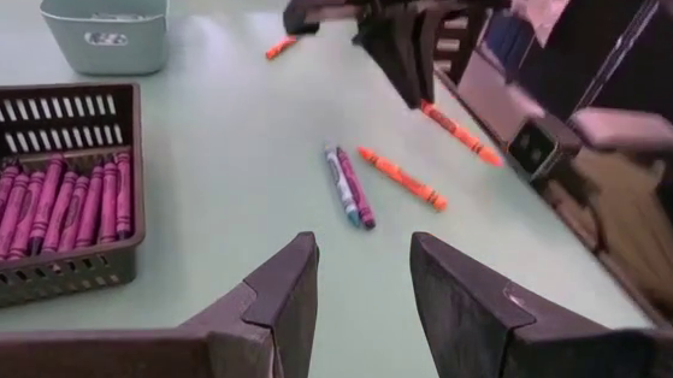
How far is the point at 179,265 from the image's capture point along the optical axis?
0.815 ft

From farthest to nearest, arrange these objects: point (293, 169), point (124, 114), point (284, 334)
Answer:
point (293, 169) > point (124, 114) > point (284, 334)

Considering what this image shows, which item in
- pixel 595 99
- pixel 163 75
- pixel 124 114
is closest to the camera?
pixel 124 114

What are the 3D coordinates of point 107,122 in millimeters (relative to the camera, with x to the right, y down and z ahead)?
(-172, -50, 286)

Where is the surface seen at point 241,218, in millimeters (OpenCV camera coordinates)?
(-71, 22, 288)

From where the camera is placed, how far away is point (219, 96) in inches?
15.55

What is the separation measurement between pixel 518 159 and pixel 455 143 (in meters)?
0.085

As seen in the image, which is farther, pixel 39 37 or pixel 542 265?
pixel 39 37

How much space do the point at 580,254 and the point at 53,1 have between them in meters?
0.542

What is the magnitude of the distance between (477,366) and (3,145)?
327 millimetres

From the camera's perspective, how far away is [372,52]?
1.077ft

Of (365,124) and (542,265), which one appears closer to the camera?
(542,265)

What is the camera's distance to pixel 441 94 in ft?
1.558

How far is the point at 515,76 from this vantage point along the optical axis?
222.3 cm

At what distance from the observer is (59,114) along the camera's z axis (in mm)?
270

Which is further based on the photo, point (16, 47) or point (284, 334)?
point (16, 47)

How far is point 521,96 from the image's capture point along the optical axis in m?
2.214

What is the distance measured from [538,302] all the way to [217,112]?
356 millimetres

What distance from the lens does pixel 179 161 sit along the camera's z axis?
1.044ft

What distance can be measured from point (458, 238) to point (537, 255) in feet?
0.225

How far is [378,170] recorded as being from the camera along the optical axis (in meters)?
0.364

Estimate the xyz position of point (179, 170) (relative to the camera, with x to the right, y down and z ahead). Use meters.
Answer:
(-0.127, -0.015, 0.312)

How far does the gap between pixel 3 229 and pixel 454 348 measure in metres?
0.262
